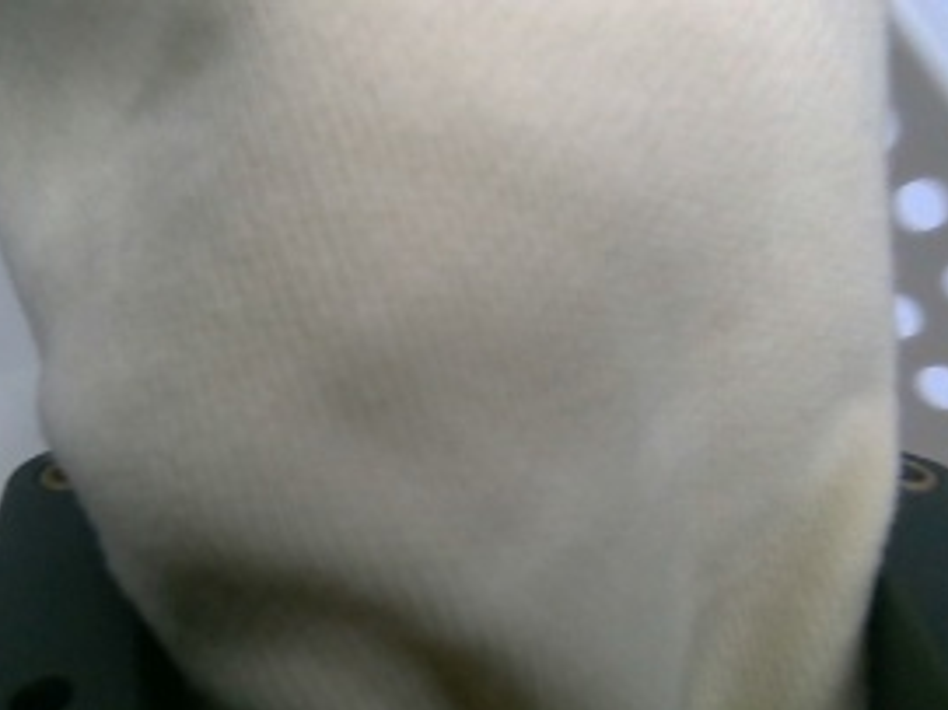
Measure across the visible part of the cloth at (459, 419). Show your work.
True size: about 7.1 cm
Edges: (43, 419), (893, 419)
Size in the image = 893 - 43 = 850 px
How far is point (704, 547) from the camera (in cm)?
6.4
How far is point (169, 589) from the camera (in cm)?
5.8
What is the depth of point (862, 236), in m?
0.063
